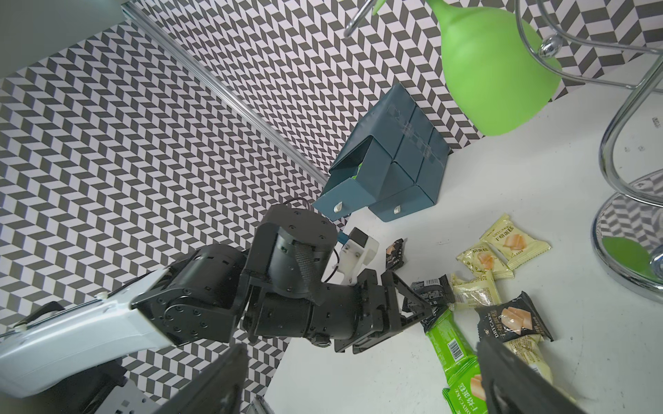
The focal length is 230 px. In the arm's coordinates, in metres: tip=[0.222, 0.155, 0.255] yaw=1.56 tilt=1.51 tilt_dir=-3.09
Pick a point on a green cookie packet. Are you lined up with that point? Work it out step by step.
Green cookie packet: pixel (454, 351)
Going straight down, the gripper lands: below the image
Offset right in the image ≈ -0.054 m
Offset up in the image ≈ 0.121 m
Image right, in the arm's axes = (cos(yaw), sin(yaw)) = (cos(1.56), sin(1.56)) = (0.011, 1.000)
Image up, in the arm's axes = (-sin(yaw), cos(yaw)) = (-1.000, 0.011)
Move = offset right × image right + offset up × image up = -0.054 × (0.011, 1.000) + 0.121 × (-1.000, 0.011) = (-0.122, -0.053) m
New position = tip + move = (0.222, 0.155) + (-0.122, -0.053) = (0.100, 0.102) m
Length of the move = √((-0.122)² + (-0.053)²) = 0.133 m
Lined up (within 0.02 m)? 0.133 ≥ 0.02, so no
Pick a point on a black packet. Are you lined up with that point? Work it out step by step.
Black packet: pixel (491, 326)
Going straight down, the gripper lands: below the image
Offset right in the image ≈ 0.002 m
Offset up in the image ≈ 0.125 m
Image right, in the arm's axes = (cos(yaw), sin(yaw)) = (cos(1.56), sin(1.56)) = (0.011, 1.000)
Image up, in the arm's axes = (-sin(yaw), cos(yaw)) = (-1.000, 0.011)
Move = offset right × image right + offset up × image up = 0.002 × (0.011, 1.000) + 0.125 × (-1.000, 0.011) = (-0.125, 0.003) m
New position = tip + move = (0.222, 0.155) + (-0.125, 0.003) = (0.097, 0.158) m
Length of the move = √((-0.125)² + 0.003²) = 0.125 m
Lined up (within 0.02 m)? 0.125 ≥ 0.02, so no
